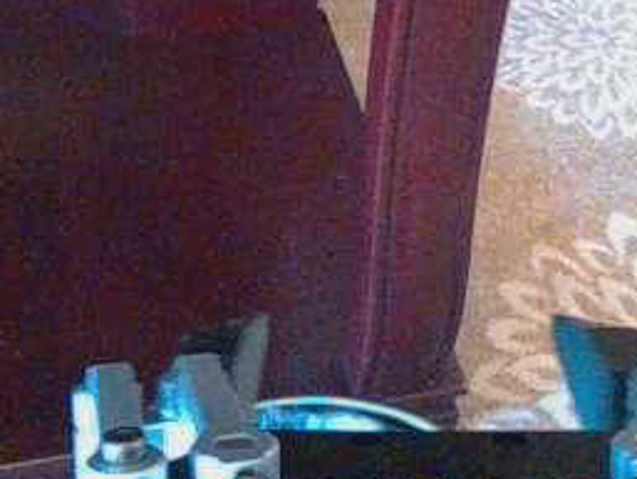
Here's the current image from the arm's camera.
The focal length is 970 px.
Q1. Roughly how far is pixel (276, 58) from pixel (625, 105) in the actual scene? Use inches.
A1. A string stretched from pixel (276, 58) to pixel (625, 105) would measure 16 in.

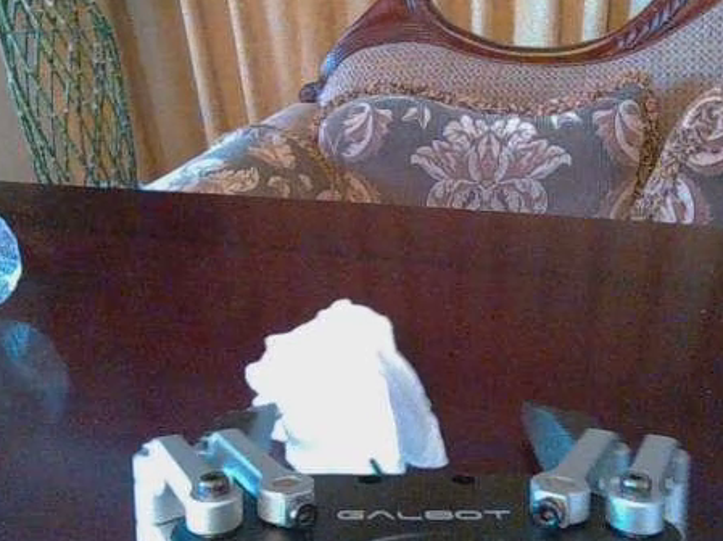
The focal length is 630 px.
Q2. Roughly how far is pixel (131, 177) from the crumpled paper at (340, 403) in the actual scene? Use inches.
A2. A string stretched from pixel (131, 177) to the crumpled paper at (340, 403) would measure 74 in.

